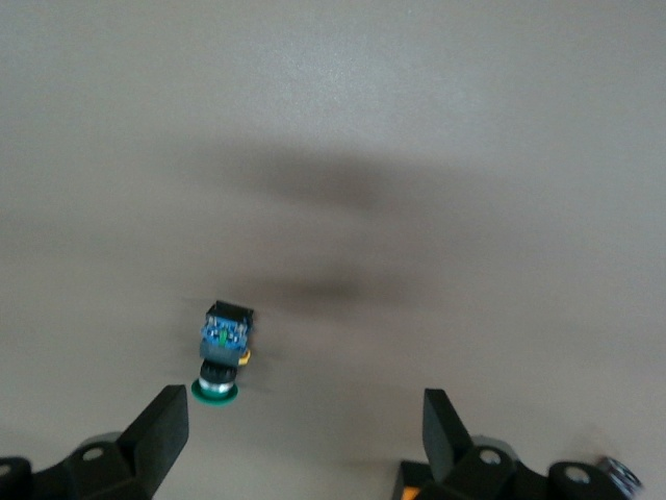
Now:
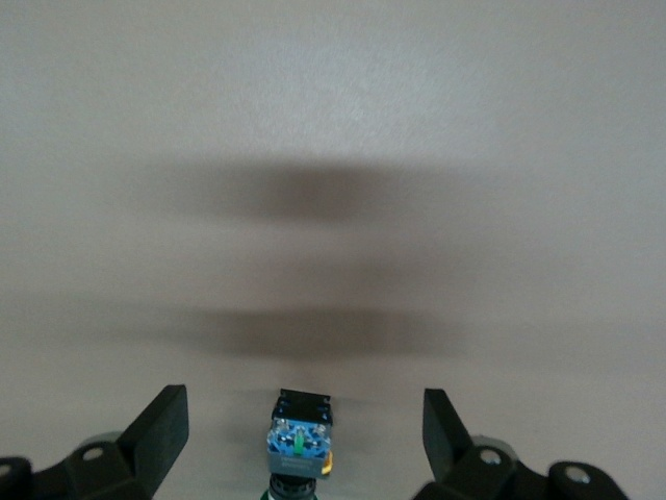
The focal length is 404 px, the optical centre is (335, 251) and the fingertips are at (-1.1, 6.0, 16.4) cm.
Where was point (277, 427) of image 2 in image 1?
[208, 323]
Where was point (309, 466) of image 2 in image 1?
[229, 356]
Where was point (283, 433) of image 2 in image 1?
[212, 328]
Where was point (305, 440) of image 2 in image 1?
[228, 335]
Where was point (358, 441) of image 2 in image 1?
[276, 347]
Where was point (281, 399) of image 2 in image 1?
[215, 306]
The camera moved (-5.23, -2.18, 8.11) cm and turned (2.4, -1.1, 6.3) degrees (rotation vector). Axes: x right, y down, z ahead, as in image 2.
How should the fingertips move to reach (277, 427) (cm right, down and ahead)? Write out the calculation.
In image 1: (208, 323)
Lens distortion: small
Without the rotation = (208, 323) rotated by (-2.4, 1.1, -6.3) degrees = (225, 353)
Parallax in y = 353 - 427 = -74 px
Pixels from centre = 353 - 251 = 102 px
Depth = (focal length * move down - pixels from centre * move ahead) / parallax = (404 * (-2.18) - 102 * 8.11) / (-74) = (-880.72 - 827.22) / (-74) = -1707.94 / (-74) = 23.1 cm
Right of the camera = (x - centre x) * depth / focal length = (277 - 335) * 23.1 / 404 = -3.3 cm
Down from the camera = (y - centre y) * depth / focal length = (427 - 251) * 23.1 / 404 = 10.1 cm
From the fingertips = (right, down, depth) - fingertips = (-3.3, 10.1, 23.1) - (-1.1, 6.0, 16.4) = (-2.2, 4.1, 6.7) cm
Would closing now pinch that exact spot? no
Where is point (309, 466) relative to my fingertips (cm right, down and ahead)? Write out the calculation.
In image 1: (229, 356)
Lens distortion: small
Without the rotation = (229, 356) rotated by (-2.4, 1.1, -6.3) degrees = (249, 384)
Parallax in y = 384 - 466 = -82 px
Pixels from centre = 384 - 251 = 133 px
Depth = (focal length * move down - pixels from centre * move ahead) / parallax = (404 * (-2.18) - 133 * 8.11) / (-82) = (-880.72 - 1078.63) / (-82) = -1959.35 / (-82) = 23.9 cm
Right of the camera = (x - centre x) * depth / focal length = (309 - 335) * 23.9 / 404 = -1.5 cm
Down from the camera = (y - centre y) * depth / focal length = (466 - 251) * 23.9 / 404 = 12.7 cm
From the fingertips = (right, down, depth) - fingertips = (-1.5, 12.7, 23.9) - (-1.1, 6.0, 16.4) = (-0.4, 6.7, 7.5) cm
Would closing now pinch that exact spot? no
